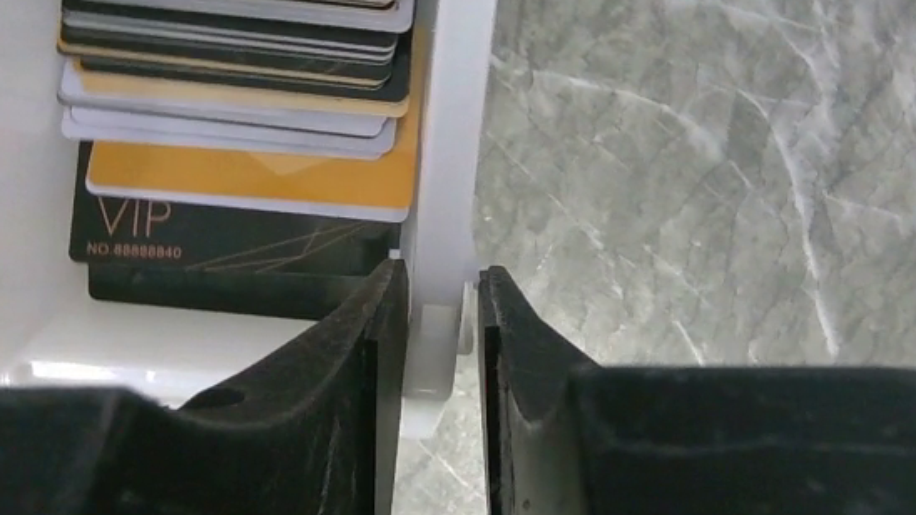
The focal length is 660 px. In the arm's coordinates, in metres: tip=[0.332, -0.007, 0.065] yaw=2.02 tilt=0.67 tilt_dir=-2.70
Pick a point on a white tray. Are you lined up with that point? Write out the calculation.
White tray: pixel (463, 57)
Where the gripper would land if lowered straight down: (456, 275)
Error right in the image ≈ 0.001 m
Error up in the image ≈ 0.048 m
Image right, in the arm's axes = (cos(yaw), sin(yaw)) = (cos(2.02), sin(2.02)) = (-0.434, 0.901)
Image up, in the arm's axes = (-sin(yaw), cos(yaw)) = (-0.901, -0.434)
Move = error right * image right + error up * image up = 0.001 * (-0.434, 0.901) + 0.048 * (-0.901, -0.434) = (-0.044, -0.020) m
New position = tip + move = (0.332, -0.007) + (-0.044, -0.020) = (0.288, -0.027) m
Length of the move = sqrt((-0.044)^2 + (-0.020)^2) = 0.048 m
Lined up (within 0.02 m)? 0.048 >= 0.02, so no
